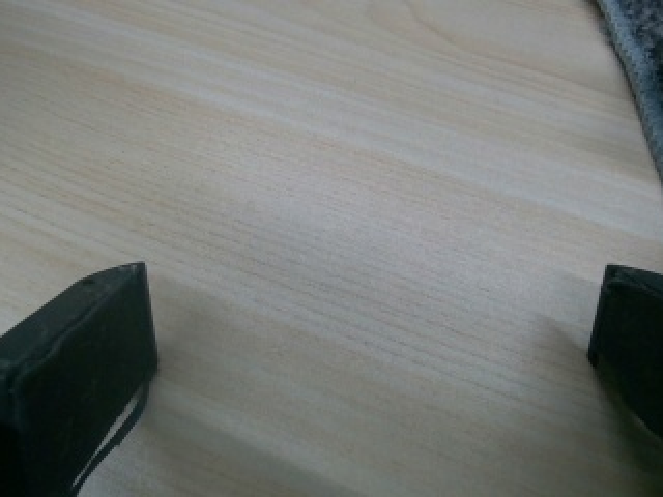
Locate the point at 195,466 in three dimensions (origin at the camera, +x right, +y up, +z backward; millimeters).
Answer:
(-27, -43, -88)

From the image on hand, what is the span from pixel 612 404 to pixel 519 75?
0.309 ft

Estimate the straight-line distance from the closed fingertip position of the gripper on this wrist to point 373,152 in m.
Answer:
0.034

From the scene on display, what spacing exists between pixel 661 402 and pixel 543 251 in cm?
4.4

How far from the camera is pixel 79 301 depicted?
6.6 cm

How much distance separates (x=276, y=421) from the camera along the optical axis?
0.092m

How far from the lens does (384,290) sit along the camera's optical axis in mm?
104

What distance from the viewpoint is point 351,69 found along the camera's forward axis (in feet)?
0.445

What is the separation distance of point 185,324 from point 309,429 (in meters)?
0.036

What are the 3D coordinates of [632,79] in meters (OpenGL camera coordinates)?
(0.088, 0.049, -0.130)

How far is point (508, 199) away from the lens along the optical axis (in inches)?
4.53

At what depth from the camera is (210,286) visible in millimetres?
105

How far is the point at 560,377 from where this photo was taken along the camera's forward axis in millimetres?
95

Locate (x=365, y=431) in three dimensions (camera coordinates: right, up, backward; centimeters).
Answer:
(0.7, -3.7, -9.1)

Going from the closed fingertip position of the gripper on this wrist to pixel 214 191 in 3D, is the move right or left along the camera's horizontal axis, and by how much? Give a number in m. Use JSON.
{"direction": "left", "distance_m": 0.039}

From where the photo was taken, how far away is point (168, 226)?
11.2 cm

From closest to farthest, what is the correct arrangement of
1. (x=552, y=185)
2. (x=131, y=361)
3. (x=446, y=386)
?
(x=131, y=361)
(x=446, y=386)
(x=552, y=185)

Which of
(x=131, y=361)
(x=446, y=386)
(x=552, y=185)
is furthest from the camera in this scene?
(x=552, y=185)

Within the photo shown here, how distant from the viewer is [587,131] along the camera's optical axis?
0.125 metres

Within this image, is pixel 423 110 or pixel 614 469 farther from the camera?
pixel 423 110

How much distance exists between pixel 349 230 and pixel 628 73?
0.098 m

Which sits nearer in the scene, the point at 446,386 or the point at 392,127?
the point at 446,386

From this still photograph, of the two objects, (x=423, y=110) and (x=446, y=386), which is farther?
(x=423, y=110)

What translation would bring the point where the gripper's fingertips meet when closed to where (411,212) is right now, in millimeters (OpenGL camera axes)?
(11, 16, -1)

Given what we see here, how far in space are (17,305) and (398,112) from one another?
0.108 meters

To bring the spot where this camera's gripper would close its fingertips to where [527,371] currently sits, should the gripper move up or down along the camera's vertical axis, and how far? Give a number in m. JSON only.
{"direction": "down", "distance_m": 0.020}

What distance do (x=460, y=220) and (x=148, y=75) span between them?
101mm
